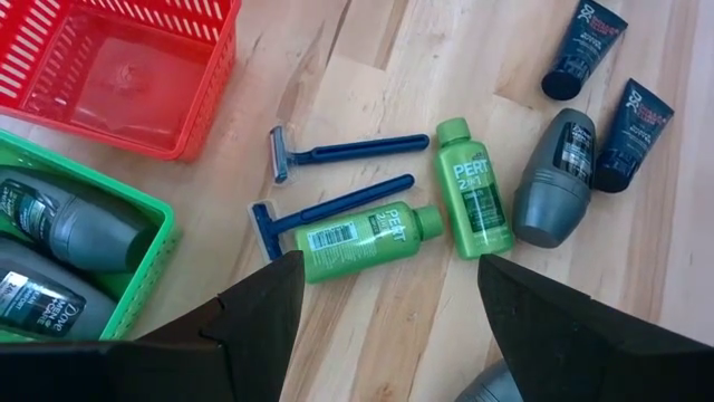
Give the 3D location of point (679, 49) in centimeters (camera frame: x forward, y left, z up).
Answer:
(31.0, -27.7, 13.4)

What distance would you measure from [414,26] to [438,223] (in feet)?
0.53

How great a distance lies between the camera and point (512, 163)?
0.28 meters

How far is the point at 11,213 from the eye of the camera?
0.687 ft

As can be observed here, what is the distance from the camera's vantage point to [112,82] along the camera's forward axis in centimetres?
25.5

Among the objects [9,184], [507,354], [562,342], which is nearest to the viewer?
[562,342]

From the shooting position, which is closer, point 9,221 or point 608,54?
point 9,221

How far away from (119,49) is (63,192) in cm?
12.0

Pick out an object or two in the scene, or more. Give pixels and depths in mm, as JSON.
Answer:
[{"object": "grey bottle", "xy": [557, 190], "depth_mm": 236}]

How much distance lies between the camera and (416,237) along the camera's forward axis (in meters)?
0.24

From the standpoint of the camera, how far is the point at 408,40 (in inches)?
11.25

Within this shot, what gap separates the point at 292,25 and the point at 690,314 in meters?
0.38

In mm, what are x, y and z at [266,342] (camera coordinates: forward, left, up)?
(75, 20, -29)

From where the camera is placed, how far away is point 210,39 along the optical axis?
0.26m

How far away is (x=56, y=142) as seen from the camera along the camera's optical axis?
0.815ft

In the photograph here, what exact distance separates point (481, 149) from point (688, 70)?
220 mm

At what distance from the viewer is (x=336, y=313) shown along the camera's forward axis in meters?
0.25

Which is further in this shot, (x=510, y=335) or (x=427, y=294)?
(x=427, y=294)
